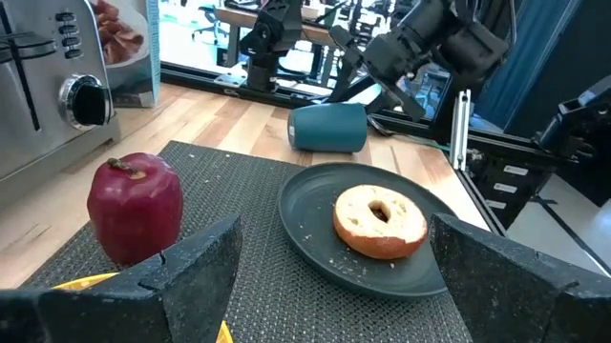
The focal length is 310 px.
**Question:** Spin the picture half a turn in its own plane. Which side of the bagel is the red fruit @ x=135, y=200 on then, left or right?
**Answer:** right

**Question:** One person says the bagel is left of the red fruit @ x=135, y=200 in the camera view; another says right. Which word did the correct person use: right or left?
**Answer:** right

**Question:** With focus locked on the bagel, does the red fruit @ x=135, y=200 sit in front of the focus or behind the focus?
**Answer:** in front of the focus

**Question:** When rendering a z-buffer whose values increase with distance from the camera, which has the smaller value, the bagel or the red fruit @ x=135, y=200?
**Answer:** the red fruit

